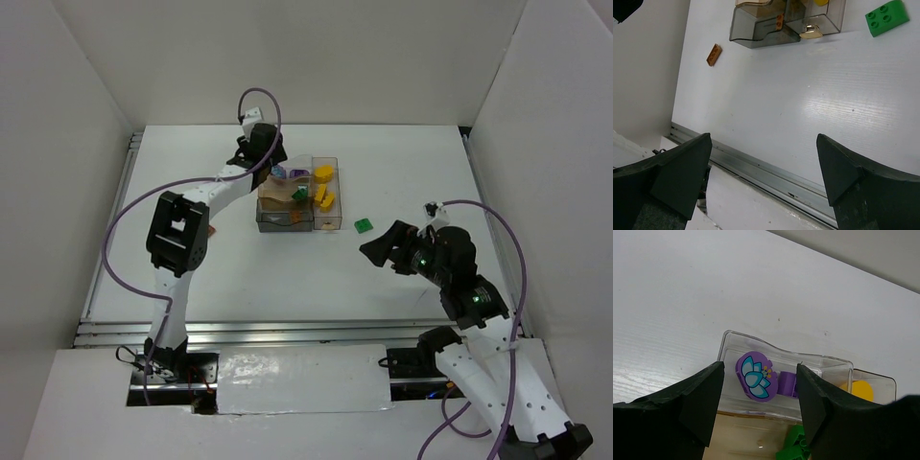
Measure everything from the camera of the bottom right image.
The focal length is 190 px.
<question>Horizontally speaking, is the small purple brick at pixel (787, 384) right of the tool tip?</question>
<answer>yep</answer>
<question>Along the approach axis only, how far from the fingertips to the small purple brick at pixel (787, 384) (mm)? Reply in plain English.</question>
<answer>Roughly 37 mm ahead of the tips.</answer>
